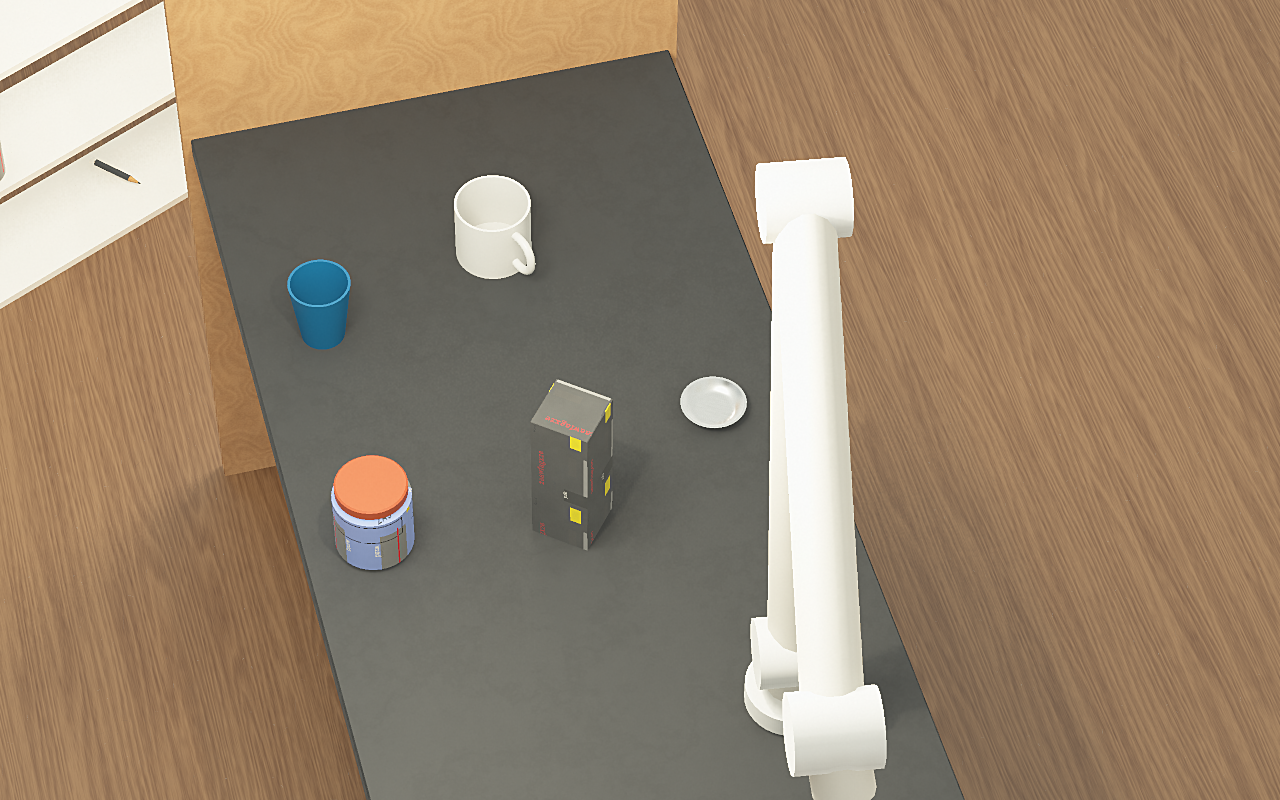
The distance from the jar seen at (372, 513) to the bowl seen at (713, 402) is 1.5 ft.
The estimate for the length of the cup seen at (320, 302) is 0.3 ft.
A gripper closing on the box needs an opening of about 0.3 ft.
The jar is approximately 0.3 ft in width.
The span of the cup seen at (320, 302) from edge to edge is 0.2 ft.
